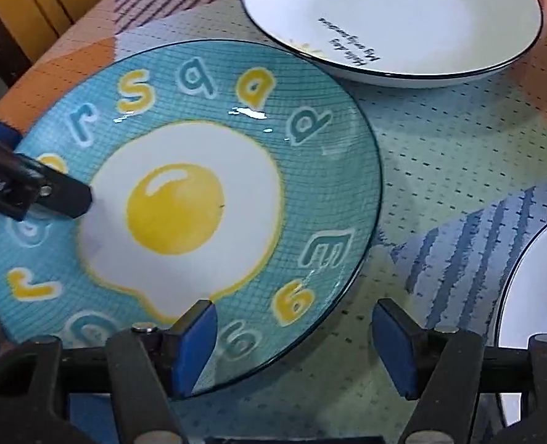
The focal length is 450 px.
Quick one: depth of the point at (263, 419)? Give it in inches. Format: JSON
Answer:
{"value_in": 6.9}
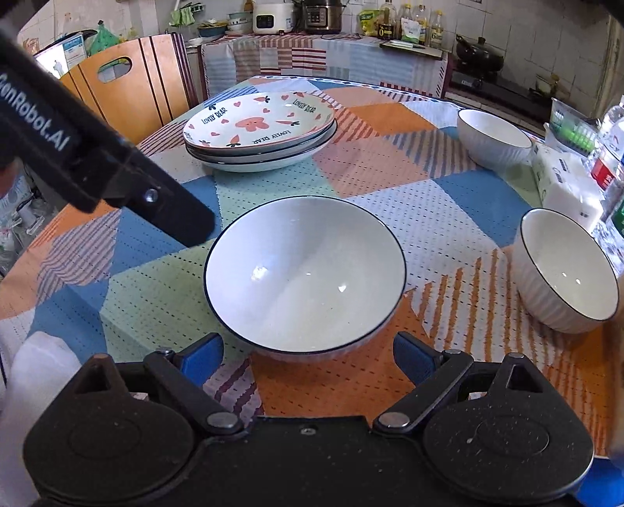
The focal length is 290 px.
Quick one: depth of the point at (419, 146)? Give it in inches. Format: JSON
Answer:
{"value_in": 14.5}
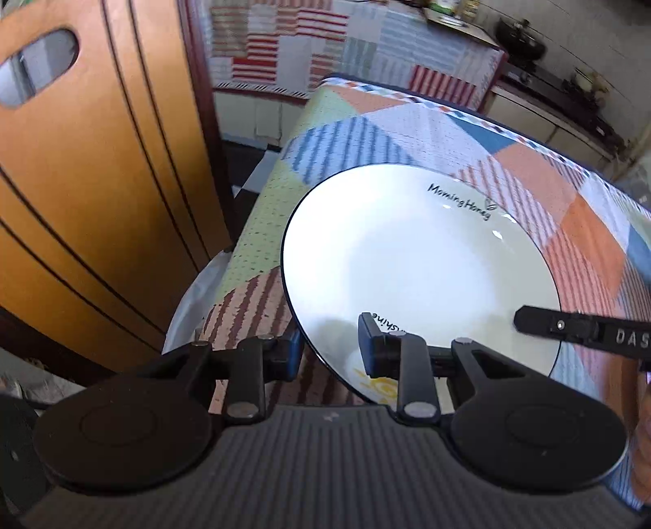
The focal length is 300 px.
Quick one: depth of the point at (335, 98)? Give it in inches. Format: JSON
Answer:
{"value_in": 13.6}
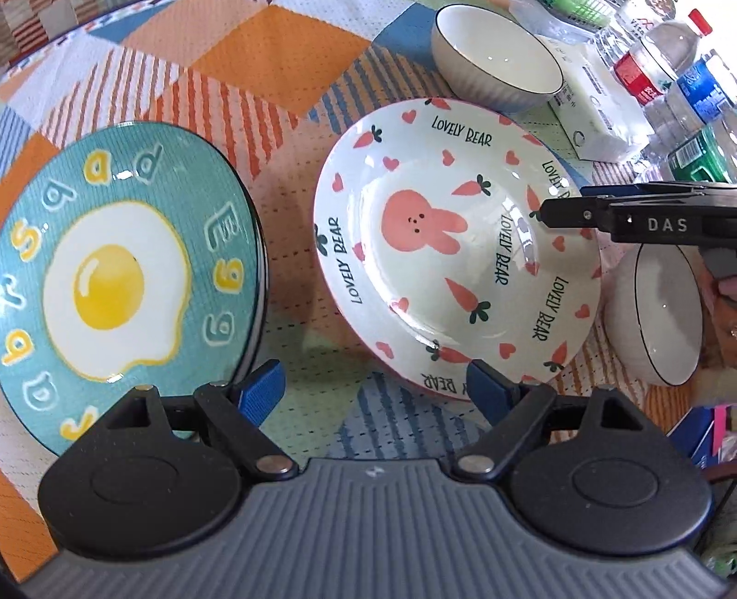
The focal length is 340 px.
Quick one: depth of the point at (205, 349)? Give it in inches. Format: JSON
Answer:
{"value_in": 6.1}
